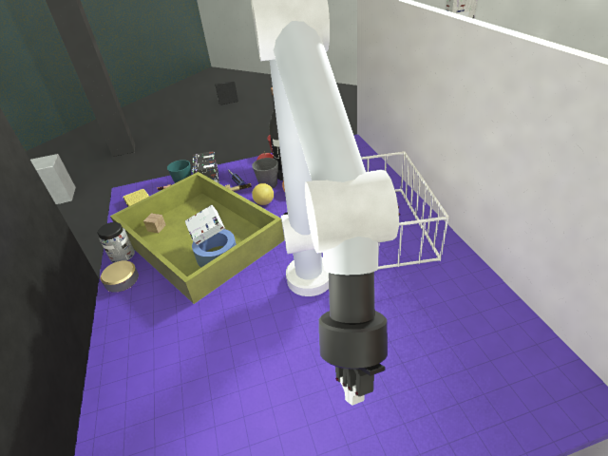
Depth-wise, of the can seen at (119, 276) and the box seen at (206, 165), the nearer is the can.
The 3D distance between the spot at (540, 158) and the cube seen at (154, 222) comes to 38 inches.
The box seen at (206, 165) lies at a distance from the cup seen at (178, 166) of about 4 inches.
